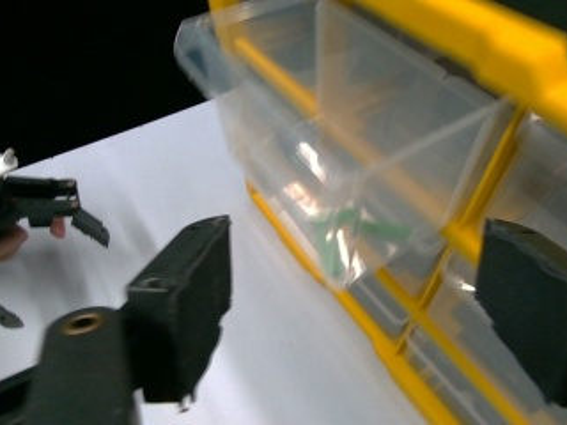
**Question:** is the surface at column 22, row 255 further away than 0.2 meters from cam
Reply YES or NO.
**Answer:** YES

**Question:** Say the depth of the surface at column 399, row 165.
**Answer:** Maybe 12.5 centimeters.

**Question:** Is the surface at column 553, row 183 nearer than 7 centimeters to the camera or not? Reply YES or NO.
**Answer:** NO

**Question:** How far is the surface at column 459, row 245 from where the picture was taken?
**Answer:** Depth: 19.0 centimeters.

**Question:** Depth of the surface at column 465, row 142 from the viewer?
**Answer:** Estimated at 13.7 centimeters.

